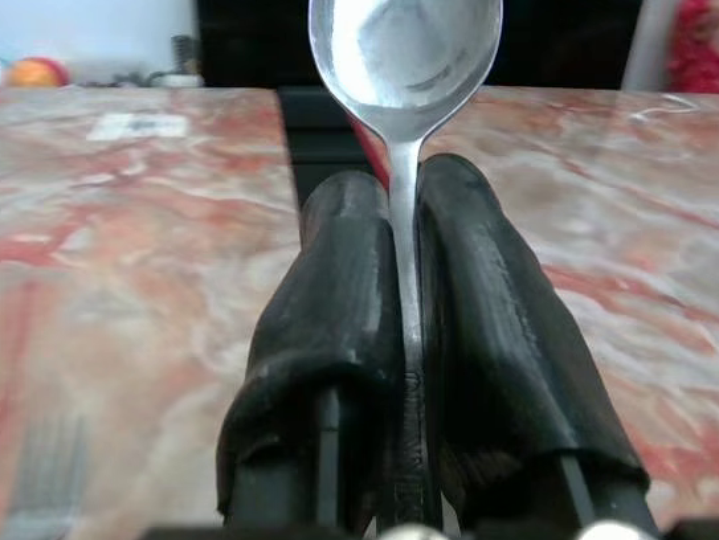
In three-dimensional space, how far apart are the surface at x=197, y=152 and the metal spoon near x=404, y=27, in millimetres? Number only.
493
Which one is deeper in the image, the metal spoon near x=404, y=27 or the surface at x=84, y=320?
surface at x=84, y=320
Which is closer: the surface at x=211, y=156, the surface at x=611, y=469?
surface at x=611, y=469
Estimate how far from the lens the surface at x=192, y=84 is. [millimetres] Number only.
1270
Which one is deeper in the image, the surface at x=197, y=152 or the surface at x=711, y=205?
surface at x=197, y=152
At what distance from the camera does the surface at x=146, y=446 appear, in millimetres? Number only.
237
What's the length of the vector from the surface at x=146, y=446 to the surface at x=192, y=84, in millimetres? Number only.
1198
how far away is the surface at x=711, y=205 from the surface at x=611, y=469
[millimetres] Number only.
506
